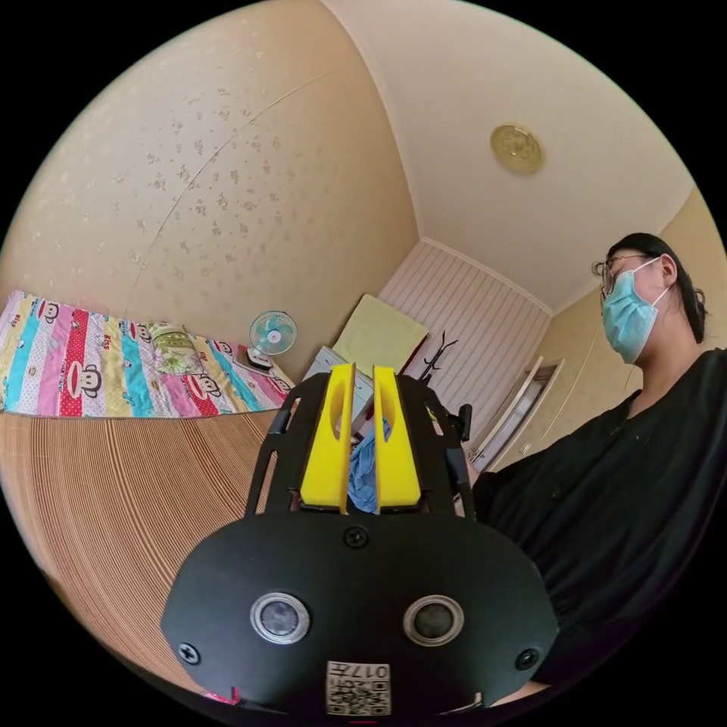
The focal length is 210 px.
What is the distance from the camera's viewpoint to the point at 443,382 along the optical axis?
9.531 ft

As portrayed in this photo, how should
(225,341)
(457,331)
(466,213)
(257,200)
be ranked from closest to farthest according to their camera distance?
1. (257,200)
2. (225,341)
3. (466,213)
4. (457,331)

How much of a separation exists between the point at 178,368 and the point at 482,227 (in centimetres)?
349.9

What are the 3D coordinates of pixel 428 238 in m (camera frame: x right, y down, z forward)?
(1.062, -2.304, 3.213)

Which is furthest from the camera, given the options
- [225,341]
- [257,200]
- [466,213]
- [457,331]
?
[457,331]

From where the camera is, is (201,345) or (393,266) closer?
(201,345)

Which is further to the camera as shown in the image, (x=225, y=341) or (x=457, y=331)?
(x=457, y=331)

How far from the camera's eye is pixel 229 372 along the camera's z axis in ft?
4.210

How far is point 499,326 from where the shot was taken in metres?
2.872

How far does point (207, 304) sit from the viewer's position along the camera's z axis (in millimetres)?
1256

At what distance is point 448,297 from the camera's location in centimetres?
310.2

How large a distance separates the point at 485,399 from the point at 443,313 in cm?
142.5

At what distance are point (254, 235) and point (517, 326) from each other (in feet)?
11.665

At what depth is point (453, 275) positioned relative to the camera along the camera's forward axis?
3.142 metres

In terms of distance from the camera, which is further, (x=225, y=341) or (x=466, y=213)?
(x=466, y=213)

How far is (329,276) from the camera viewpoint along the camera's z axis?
2.217m

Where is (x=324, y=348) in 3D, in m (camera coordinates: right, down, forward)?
(-0.608, -0.314, 2.954)

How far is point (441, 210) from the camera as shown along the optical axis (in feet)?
7.850

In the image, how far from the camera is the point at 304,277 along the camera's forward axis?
1.925 meters

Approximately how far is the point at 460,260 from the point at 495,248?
0.758m

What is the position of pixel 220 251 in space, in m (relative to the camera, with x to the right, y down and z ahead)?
(-0.990, -0.808, 1.097)

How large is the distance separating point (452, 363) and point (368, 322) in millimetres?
1345

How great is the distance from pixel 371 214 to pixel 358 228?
252mm
